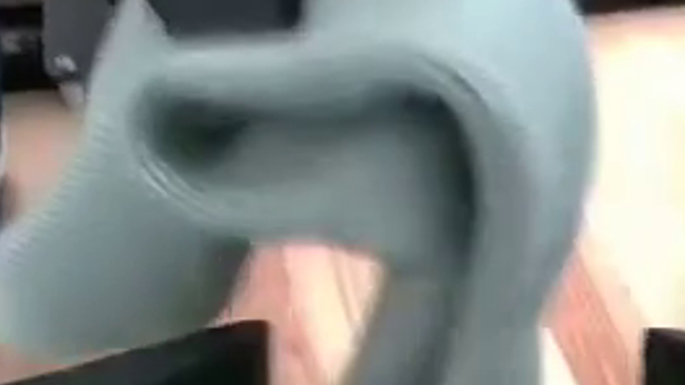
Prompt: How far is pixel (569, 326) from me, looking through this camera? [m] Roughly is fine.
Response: Roughly 0.36m.

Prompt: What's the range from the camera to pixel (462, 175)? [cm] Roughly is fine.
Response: Roughly 9cm.

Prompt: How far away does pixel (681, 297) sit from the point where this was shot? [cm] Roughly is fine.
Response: Roughly 37cm.

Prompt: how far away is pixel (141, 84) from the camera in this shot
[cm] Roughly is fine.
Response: Roughly 9cm.

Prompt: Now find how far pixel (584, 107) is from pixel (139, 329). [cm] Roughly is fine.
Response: Roughly 6cm.

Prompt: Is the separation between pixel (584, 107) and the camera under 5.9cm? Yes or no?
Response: No.

